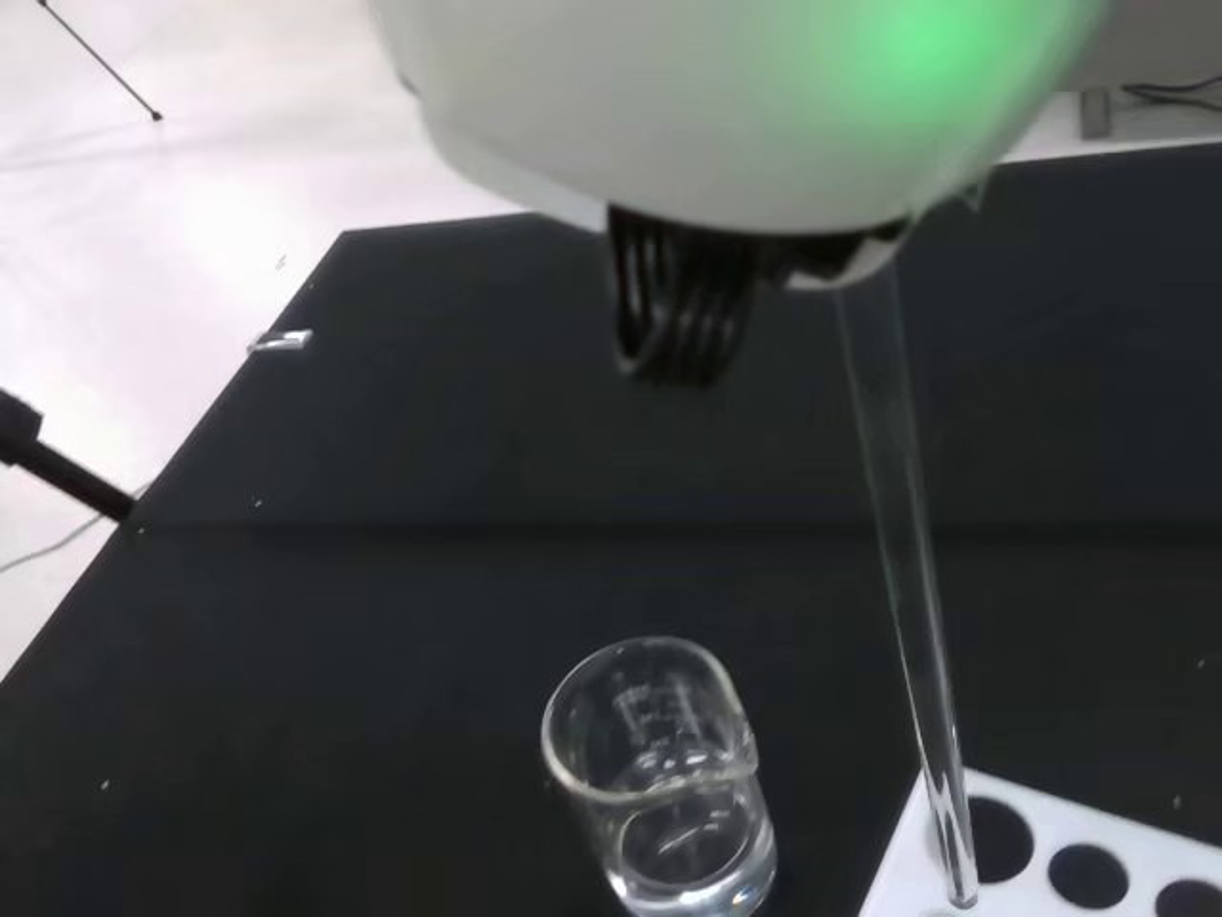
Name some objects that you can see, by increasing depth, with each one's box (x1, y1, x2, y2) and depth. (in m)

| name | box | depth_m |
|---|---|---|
| white rack with holes | [861, 772, 1222, 917] | 0.340 |
| glass beaker | [542, 638, 775, 917] | 0.451 |

